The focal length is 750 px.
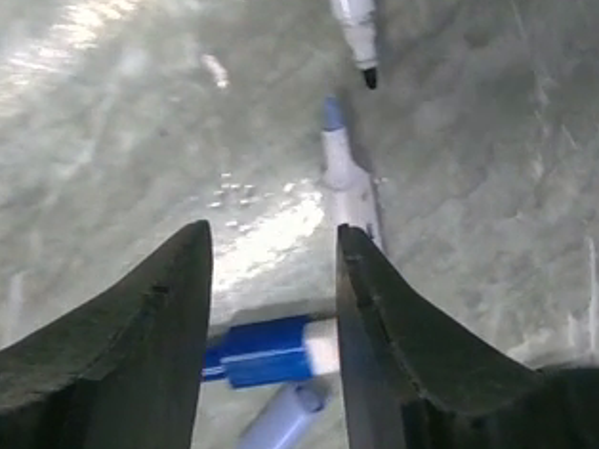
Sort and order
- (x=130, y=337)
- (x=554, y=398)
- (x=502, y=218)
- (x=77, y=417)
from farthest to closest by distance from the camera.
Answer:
(x=502, y=218)
(x=130, y=337)
(x=77, y=417)
(x=554, y=398)

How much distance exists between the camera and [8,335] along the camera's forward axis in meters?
0.218

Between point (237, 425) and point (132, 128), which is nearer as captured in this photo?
point (132, 128)

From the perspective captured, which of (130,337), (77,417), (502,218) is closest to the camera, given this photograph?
(77,417)

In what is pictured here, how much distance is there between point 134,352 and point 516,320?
0.429 ft

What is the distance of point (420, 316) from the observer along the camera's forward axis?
0.322 feet

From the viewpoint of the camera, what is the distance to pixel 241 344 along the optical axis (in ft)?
0.654

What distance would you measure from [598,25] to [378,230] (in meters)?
0.069

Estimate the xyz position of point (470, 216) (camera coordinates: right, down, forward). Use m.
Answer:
(0.042, -0.002, 0.185)

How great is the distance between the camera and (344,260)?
129mm

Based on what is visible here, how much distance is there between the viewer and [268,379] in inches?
7.90

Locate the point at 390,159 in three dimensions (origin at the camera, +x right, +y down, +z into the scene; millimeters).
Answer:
(22, -16, 181)

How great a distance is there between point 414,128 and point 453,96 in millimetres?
12

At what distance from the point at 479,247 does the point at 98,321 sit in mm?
116

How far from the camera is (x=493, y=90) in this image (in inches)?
6.71

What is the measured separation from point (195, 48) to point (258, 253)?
0.055 metres

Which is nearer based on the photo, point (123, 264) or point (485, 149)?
point (485, 149)

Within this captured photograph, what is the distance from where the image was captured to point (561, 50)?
0.540 ft

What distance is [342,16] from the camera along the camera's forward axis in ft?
0.521

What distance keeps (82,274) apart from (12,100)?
5.1 centimetres

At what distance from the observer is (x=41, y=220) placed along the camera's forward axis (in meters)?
0.200

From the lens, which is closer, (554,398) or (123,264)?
(554,398)

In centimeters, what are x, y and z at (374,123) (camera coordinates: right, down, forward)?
(1.8, -2.4, 17.7)
